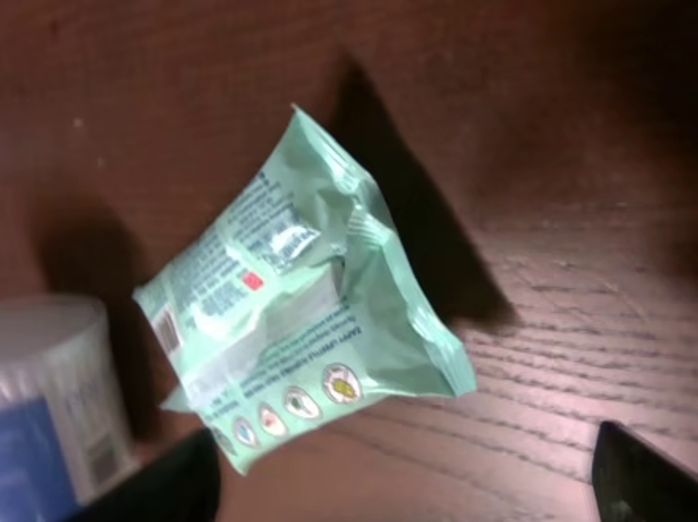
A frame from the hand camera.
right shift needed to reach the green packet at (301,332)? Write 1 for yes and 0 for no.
0
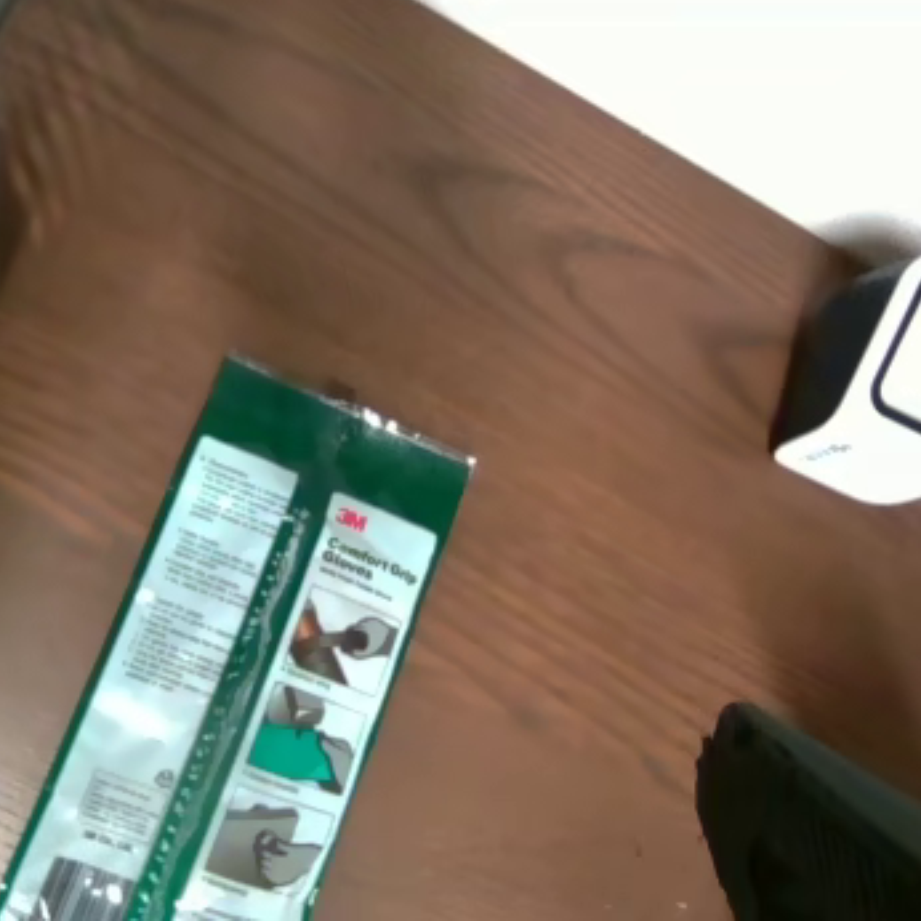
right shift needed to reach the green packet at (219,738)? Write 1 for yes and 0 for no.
0
